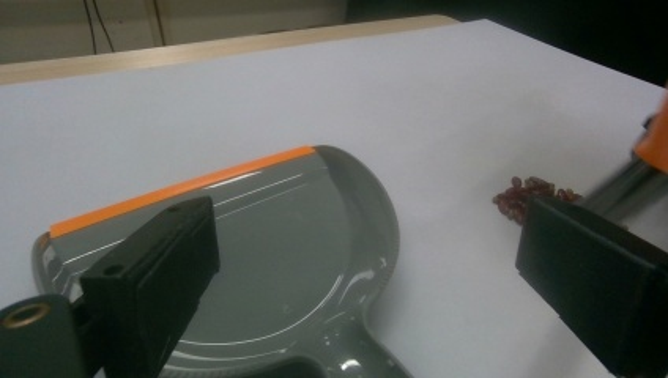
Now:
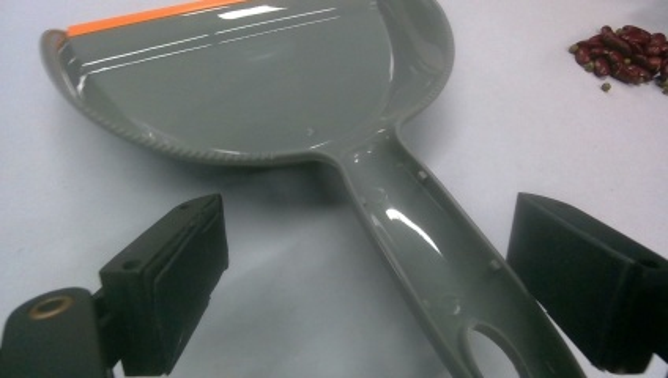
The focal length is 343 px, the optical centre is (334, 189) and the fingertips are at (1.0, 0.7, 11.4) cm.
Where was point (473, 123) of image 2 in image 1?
[423, 281]
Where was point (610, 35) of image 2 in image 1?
[522, 189]
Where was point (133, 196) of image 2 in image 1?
out of view
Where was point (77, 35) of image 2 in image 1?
[60, 235]
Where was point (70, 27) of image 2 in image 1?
[52, 227]
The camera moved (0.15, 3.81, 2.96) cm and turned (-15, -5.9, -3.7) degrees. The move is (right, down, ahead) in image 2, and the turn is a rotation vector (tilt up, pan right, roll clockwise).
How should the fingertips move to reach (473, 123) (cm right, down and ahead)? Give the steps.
In image 1: (423, 281)
Lens distortion: small
With the camera's turn undone = (423, 281) rotated by (15, 5.9, 3.7) degrees = (455, 197)
Shift in y = 197 - 123 = 74 px
Pixels from centre = 197 - 189 = 8 px
Depth = (focal length * move down - pixels from centre * move ahead) / shift = (343 * 3.81 - 8 * 2.96) / 74 = (1306.83 - 23.68) / 74 = 1283.15 / 74 = 17.3 cm
Right of the camera = (x - centre x) * depth / focal length = (473 - 334) * 17.3 / 343 = 7.0 cm
Down from the camera = (y - centre y) * depth / focal length = (123 - 189) * 17.3 / 343 = -3.3 cm
From the fingertips = (right, down, depth) - fingertips = (7.0, -3.3, 17.3) - (1.0, 0.7, 11.4) = (6.0, -4.0, 5.9) cm
Would closing now pinch that exact spot? no
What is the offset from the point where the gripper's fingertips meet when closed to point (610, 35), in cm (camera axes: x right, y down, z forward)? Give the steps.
In image 1: (522, 189)
Lens distortion: small
With the camera's turn undone = (522, 189) rotated by (15, 5.9, 3.7) degrees = (581, 109)
Shift in y = 109 - 35 = 74 px
Pixels from centre = 109 - 189 = -80 px
Depth = (focal length * move down - pixels from centre * move ahead) / shift = (343 * 3.81 - (-80) * 2.96) / 74 = (1306.83 - (-236.8)) / 74 = 1543.63 / 74 = 20.9 cm
Right of the camera ~ 17.0 cm
Down from the camera ~ -9.5 cm
From the fingertips = (right, down, depth) - fingertips = (17.0, -9.5, 20.9) - (1.0, 0.7, 11.4) = (16.0, -10.2, 9.5) cm
Would closing now pinch that exact spot? no
